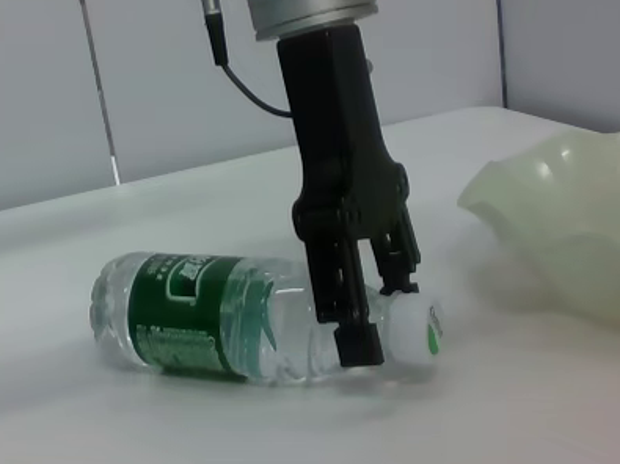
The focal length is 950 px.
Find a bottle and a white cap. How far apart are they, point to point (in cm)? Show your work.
Bottle: at (176, 312), depth ≈ 46.5 cm
White cap: at (416, 315), depth ≈ 42.5 cm
Offset in the image plane ≈ 10.9 cm
Depth offset = 46.5 - 42.5 = 4.0 cm
Distance = √(offset in the image plane² + depth offset²) = √(10.9² + 4.0²) = 11.6 cm
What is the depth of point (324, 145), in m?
0.402
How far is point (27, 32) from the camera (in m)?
0.841
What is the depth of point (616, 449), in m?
0.376
